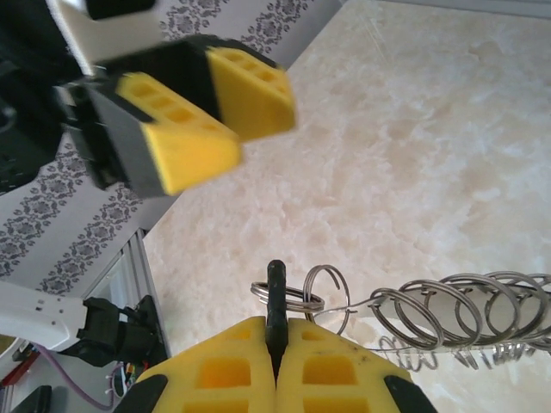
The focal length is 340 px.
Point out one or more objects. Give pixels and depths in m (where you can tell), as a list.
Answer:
- keyring (465, 305)
- key (275, 288): 0.087 m

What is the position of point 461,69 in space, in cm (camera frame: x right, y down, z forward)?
(25.0, -19.0, 45.3)

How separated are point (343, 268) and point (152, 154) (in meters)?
0.335

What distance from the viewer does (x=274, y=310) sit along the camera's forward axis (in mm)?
80

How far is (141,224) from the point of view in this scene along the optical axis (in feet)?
2.709

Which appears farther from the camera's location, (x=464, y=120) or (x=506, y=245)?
(x=464, y=120)

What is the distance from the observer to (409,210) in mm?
410

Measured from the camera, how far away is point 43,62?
0.683 feet

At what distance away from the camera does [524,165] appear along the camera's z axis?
1.152ft

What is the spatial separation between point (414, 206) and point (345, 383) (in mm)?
375

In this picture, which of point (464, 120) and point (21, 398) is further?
point (21, 398)

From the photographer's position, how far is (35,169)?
25.2 cm

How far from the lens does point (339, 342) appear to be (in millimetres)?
77

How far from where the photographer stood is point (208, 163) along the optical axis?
5.69 inches

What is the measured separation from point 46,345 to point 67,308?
0.052m

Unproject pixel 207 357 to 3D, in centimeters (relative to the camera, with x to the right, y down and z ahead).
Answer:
(-1.4, 3.1, 7.1)

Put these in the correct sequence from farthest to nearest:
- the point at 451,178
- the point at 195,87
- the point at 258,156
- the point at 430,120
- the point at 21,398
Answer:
the point at 21,398 > the point at 258,156 > the point at 430,120 > the point at 451,178 > the point at 195,87

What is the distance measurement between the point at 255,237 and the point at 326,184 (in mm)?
146
